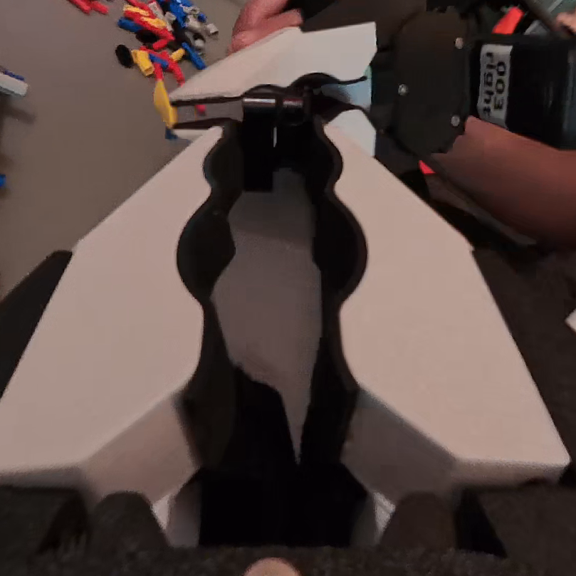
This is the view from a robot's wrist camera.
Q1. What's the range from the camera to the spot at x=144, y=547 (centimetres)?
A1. Looks like 6.1 centimetres.

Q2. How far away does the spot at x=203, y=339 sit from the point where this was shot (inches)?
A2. Around 3.2 inches.

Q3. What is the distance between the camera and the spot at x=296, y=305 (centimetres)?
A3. Its depth is about 28.5 centimetres.

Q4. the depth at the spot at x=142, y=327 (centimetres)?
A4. It's about 8.3 centimetres away.

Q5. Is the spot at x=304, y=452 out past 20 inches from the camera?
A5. no

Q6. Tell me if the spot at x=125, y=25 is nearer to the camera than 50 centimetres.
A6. yes

